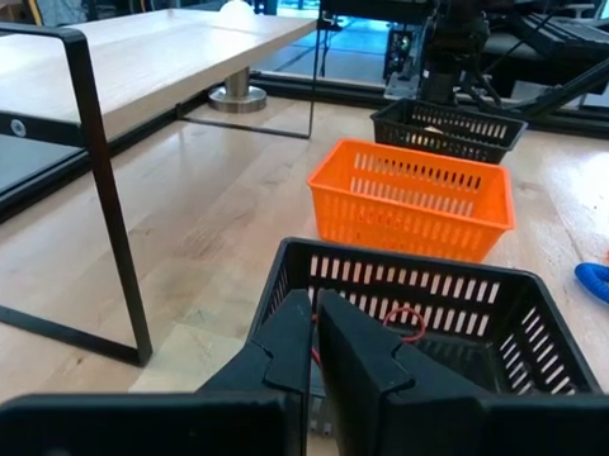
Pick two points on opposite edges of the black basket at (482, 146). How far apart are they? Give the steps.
True size ≈ 16.6 cm
Edge pixels: (371, 117), (515, 143)
Size in the image = √((515 − 371)² + (143 − 117)²) = 146 px
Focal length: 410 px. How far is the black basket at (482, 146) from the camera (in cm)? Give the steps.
Distance from the camera = focal length × true size / size in the image = 410 × 16.6 / 146 = 46.6 cm
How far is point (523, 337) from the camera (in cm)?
23.4
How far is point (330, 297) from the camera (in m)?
0.098
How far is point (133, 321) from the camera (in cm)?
22.7
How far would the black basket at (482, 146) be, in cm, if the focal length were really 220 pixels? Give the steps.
Distance from the camera = focal length × true size / size in the image = 220 × 16.6 / 146 = 25.0 cm
